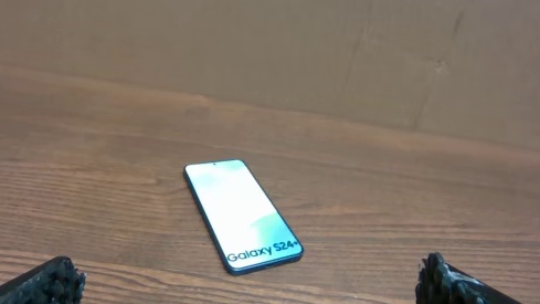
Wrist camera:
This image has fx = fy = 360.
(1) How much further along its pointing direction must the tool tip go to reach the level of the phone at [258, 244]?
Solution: 0.185 metres.
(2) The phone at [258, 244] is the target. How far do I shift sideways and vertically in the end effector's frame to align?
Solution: 0.005 metres right, then 0.149 metres down.
